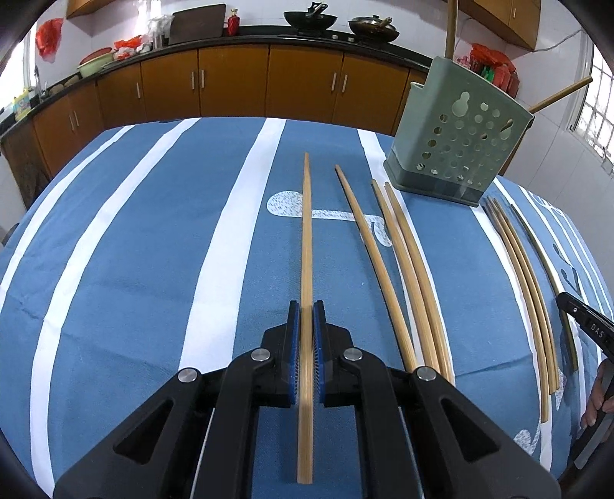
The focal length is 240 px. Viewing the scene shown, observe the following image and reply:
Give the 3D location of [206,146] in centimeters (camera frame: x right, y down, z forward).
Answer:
(-11.6, -12.0, 24.0)

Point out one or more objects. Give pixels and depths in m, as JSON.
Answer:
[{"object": "perforated green utensil holder", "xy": [458, 146], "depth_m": 0.181}, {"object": "bamboo chopstick", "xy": [306, 230], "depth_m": 0.170}, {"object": "bench", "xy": [134, 268], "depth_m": 0.132}]

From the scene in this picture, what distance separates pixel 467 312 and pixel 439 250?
2.37 inches

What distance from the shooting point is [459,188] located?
8.76 inches

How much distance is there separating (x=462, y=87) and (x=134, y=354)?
30.2 centimetres

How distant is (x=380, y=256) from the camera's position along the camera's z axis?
0.162 meters

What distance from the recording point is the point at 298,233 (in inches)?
6.73

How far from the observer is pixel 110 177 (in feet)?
0.631

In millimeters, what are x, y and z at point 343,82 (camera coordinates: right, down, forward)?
(200, -897, 1037)

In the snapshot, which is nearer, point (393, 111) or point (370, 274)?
point (370, 274)

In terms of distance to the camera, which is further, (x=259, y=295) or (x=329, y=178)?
(x=329, y=178)

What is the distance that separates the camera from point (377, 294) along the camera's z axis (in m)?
0.146

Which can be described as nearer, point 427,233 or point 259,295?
point 259,295

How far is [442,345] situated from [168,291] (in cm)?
17.6

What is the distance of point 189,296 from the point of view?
12.8 centimetres

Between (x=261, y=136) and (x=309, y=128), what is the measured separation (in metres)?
0.074

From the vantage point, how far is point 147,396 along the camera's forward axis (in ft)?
0.280

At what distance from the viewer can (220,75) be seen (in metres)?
0.950
